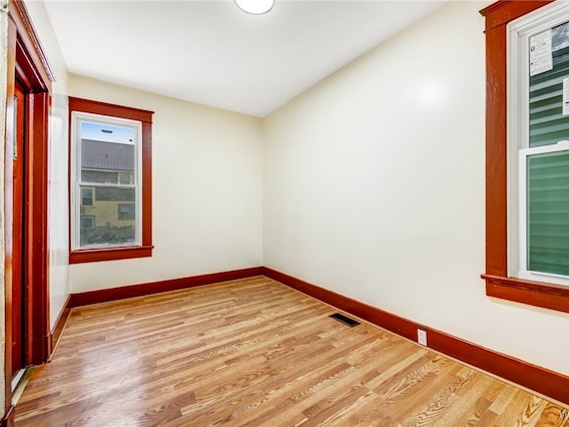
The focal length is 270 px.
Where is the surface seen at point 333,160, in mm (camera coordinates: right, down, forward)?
(569, -605, 3030)

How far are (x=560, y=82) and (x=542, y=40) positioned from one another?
306mm

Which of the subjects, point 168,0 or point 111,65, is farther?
point 111,65

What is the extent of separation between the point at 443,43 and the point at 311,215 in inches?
84.5

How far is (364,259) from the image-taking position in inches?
104

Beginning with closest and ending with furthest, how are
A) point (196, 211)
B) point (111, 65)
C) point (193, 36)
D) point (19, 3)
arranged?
1. point (19, 3)
2. point (193, 36)
3. point (111, 65)
4. point (196, 211)

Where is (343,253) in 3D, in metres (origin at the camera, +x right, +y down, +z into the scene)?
(0.66, 0.44, 2.91)

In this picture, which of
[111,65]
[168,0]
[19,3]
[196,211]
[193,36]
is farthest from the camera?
[196,211]

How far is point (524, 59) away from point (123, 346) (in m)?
3.62

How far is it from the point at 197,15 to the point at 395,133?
188 cm

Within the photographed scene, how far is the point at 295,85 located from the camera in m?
3.31

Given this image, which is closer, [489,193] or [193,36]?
[489,193]

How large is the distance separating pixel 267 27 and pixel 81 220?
2.99m

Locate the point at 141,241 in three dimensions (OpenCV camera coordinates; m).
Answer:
(-1.84, 0.36, 3.56)

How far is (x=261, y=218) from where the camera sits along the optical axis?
14.8ft

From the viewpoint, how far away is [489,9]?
1.69 m

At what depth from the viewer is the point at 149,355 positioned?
2.14 meters

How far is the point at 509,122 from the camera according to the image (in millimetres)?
1637

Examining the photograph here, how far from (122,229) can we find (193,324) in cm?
170

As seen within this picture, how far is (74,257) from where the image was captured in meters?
3.15

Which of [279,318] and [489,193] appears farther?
[279,318]

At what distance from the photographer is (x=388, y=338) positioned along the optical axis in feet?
7.41

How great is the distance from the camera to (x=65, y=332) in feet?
8.32
